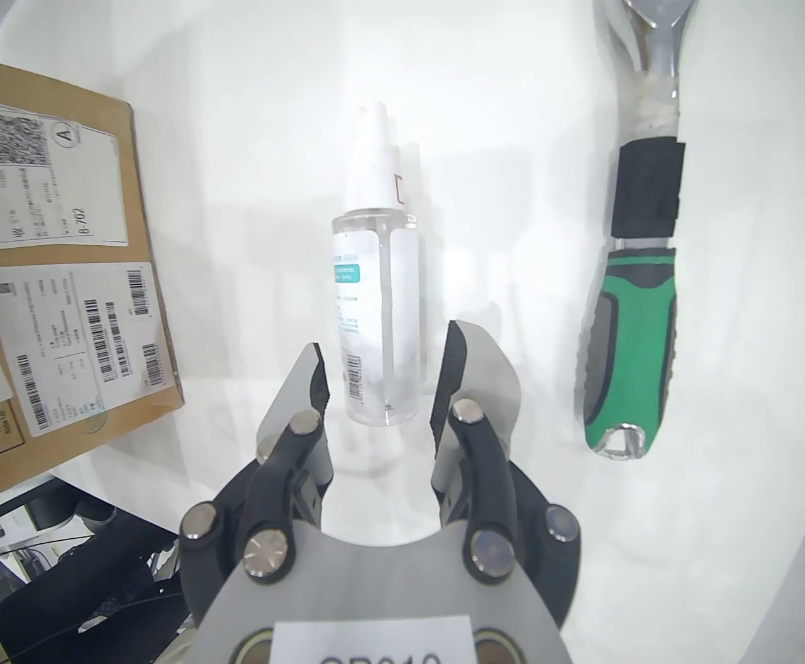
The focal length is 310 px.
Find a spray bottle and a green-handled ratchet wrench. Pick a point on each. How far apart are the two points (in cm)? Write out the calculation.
Spray bottle: pixel (377, 295), depth ~ 13.2 cm
Green-handled ratchet wrench: pixel (632, 353), depth ~ 11.2 cm
Gap in the image plane ~ 10.1 cm
Depth gap = 13.2 - 11.2 = 2.0 cm
Total distance = sqrt(gap in the image plane**2 + depth gap**2) = sqrt(10.1**2 + 2.0**2) = 10.3 cm
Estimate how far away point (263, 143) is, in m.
0.172
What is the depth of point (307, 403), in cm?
9.4
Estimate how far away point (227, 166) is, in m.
0.185
